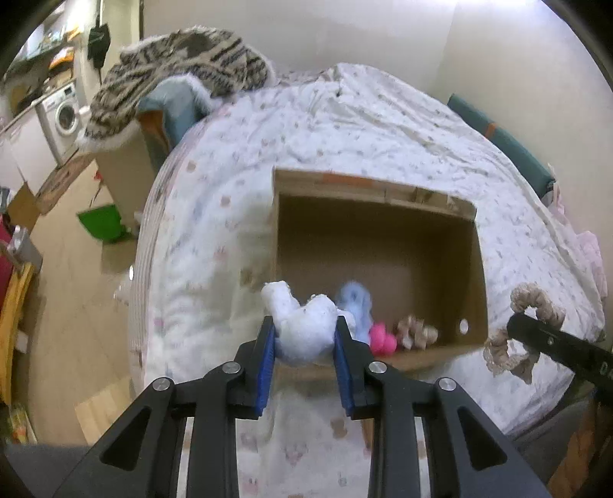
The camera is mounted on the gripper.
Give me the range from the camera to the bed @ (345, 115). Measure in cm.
75.7cm
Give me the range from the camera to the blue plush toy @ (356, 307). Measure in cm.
25.7cm
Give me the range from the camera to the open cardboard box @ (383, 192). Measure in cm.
42.6cm
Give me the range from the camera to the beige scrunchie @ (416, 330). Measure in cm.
30.0cm
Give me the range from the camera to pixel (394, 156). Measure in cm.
62.2cm
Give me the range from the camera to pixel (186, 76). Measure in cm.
39.0cm
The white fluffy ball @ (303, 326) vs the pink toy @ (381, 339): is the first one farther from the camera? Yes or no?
no
